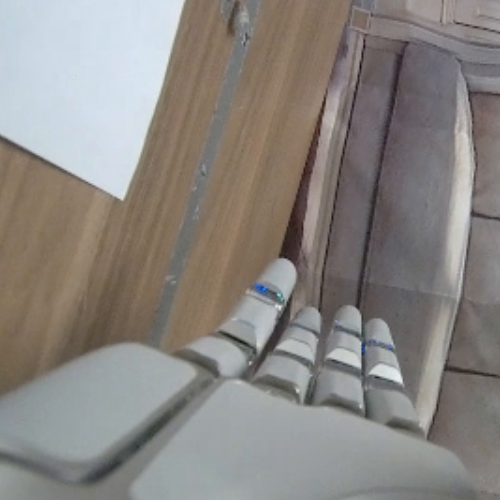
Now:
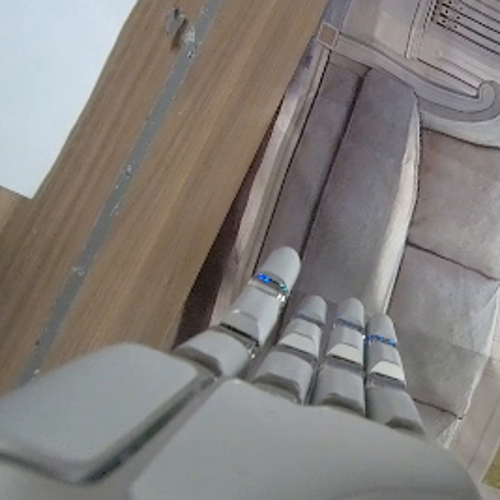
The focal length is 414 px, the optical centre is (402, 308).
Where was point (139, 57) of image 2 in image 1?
[200, 43]
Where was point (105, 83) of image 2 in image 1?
[174, 72]
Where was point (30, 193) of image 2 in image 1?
[122, 195]
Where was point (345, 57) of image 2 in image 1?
[380, 37]
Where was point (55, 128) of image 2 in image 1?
[135, 121]
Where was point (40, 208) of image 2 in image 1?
[131, 211]
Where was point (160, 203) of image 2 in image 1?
[233, 206]
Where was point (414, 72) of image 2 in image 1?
[453, 36]
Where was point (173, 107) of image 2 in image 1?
[234, 101]
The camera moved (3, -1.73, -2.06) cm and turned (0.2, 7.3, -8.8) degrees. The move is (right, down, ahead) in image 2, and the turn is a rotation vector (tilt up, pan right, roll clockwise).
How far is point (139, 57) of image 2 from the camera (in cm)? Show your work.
Same point in image 1: (200, 43)
Lens distortion: small, but non-square pixels can throw off triangulation
Depth ~ 21.7 cm
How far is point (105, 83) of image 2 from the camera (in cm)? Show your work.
Same point in image 1: (174, 72)
Lens distortion: small, but non-square pixels can throw off triangulation
Depth ~ 20.1 cm
